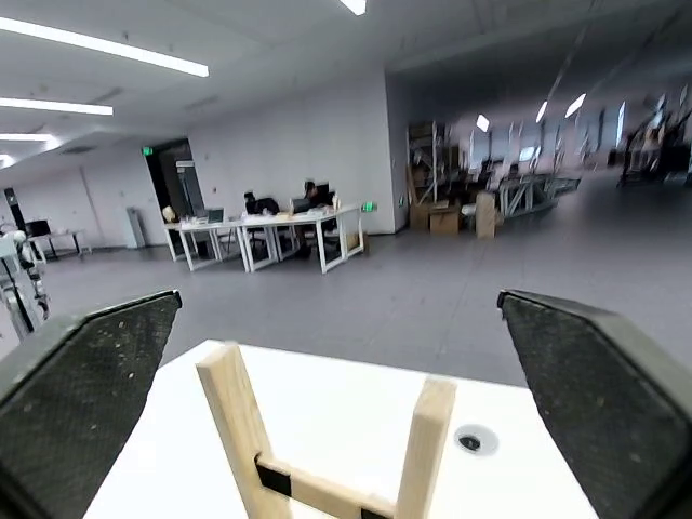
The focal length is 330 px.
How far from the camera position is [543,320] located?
3.09 inches

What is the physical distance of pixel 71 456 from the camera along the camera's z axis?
59 mm

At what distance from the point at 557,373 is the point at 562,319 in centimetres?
1.3

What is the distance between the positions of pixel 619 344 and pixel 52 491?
0.099 m

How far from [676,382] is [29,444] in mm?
99

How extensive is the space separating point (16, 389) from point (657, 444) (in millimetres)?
97

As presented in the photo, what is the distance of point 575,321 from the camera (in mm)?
67

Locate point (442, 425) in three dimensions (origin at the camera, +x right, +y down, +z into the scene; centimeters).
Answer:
(5.0, 7.2, 16.4)

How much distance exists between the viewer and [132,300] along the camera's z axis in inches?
3.16

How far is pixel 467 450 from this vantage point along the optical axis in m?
0.438

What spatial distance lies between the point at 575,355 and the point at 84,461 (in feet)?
0.323

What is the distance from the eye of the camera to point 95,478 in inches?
2.56

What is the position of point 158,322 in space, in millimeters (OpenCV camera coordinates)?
(-49, 11, 89)

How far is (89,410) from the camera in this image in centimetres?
6.4

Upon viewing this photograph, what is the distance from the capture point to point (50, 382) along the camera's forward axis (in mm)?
56

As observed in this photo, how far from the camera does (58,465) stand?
5.5cm

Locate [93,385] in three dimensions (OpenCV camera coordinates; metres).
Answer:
(-0.050, 0.021, 0.066)
